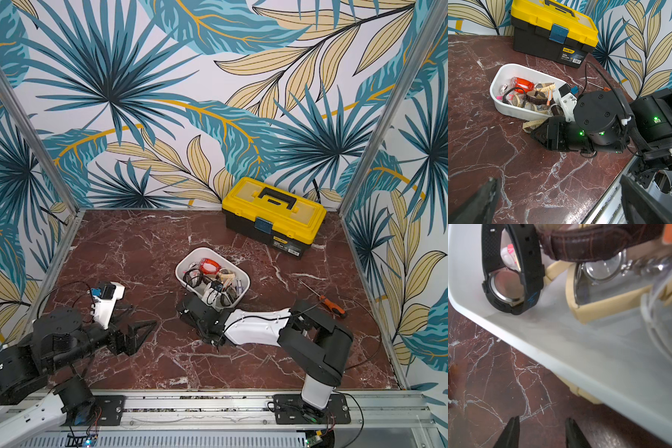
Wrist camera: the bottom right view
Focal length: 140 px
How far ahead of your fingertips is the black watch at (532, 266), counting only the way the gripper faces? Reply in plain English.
Looking down the gripper's axis, the fingertips are behind the black watch at (532, 266) by 0.054 meters.
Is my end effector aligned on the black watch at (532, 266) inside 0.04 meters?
no
